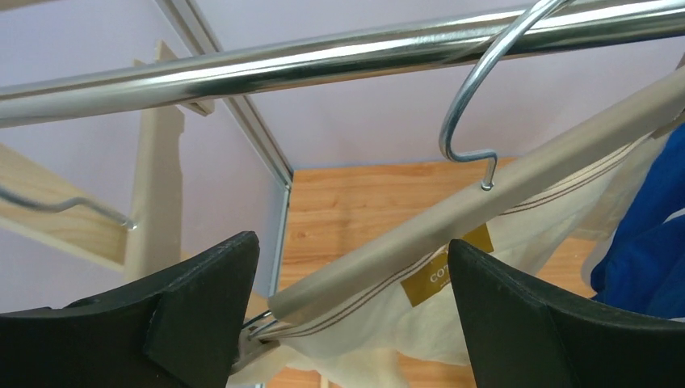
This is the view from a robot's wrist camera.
1. To grab the bar located at x=605, y=23, should the gripper head left or right in the camera's view?
right
2. If this photo were cut into a left photo and a right photo, which one, right or left, would the bar located at x=605, y=23 mostly fit into?
right
